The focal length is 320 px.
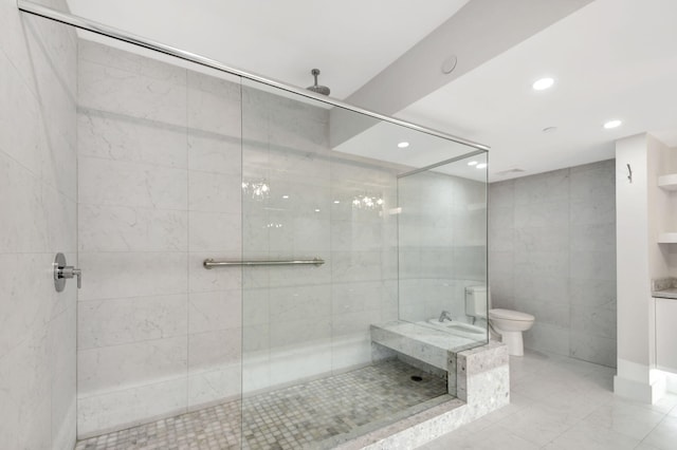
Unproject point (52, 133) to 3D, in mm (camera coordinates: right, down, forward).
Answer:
(-1294, -414, 1441)

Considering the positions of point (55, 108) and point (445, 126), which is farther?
point (445, 126)

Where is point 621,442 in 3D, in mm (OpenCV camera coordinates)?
(1718, 1320, 1936)

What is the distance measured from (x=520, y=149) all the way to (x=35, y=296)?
11.2 ft

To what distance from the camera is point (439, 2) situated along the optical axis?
1.63 m

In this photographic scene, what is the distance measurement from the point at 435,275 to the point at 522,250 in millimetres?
1934

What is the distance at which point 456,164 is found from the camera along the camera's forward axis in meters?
2.63

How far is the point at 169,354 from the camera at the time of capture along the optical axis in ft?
7.10

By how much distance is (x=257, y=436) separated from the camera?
5.49ft

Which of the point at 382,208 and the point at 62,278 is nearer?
the point at 62,278

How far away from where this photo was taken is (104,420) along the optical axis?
6.44 feet

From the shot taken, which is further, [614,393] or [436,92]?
[614,393]

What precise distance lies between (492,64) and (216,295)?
225cm

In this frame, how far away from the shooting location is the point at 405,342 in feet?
7.88

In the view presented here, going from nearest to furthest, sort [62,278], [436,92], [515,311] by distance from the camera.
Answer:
[62,278] → [436,92] → [515,311]

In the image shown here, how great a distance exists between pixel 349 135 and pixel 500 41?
93cm

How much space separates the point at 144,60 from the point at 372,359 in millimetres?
2596

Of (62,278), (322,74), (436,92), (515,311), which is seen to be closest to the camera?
(62,278)

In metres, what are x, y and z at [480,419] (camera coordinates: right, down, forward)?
(0.98, 1.35, 2.21)

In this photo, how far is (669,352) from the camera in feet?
7.93

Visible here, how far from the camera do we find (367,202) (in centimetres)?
211

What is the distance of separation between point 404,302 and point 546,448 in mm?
1160

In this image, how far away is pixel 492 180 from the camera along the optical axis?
162 inches
